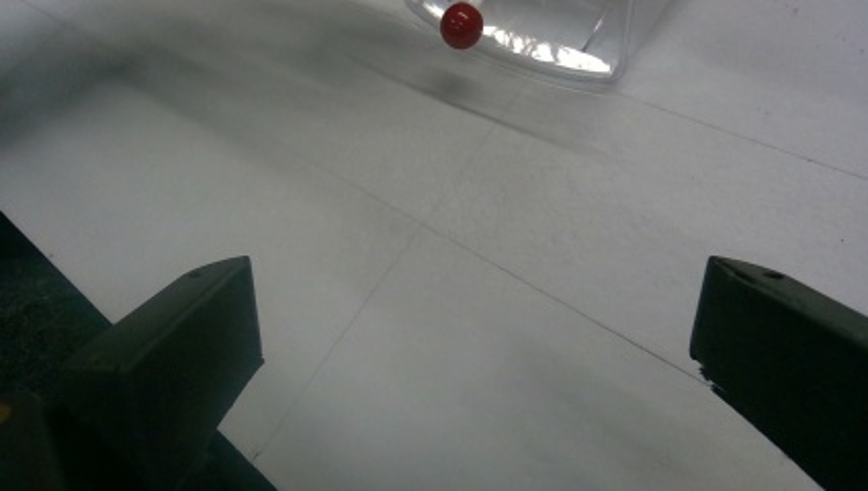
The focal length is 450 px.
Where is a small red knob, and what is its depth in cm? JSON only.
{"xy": [453, 25], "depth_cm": 17.6}
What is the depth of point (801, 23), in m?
0.185
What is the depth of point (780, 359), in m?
0.068
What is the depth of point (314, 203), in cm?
19.9
